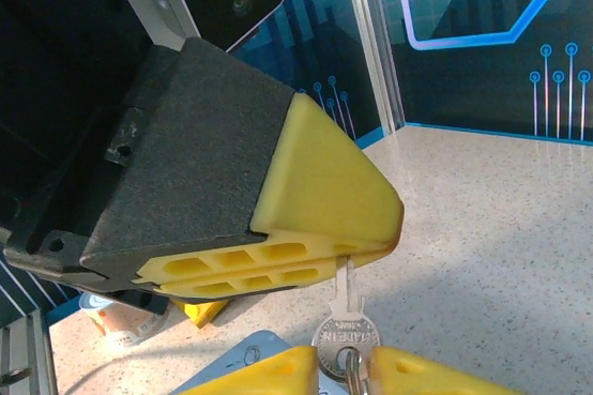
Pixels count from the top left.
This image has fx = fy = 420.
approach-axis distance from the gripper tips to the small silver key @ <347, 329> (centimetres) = 1
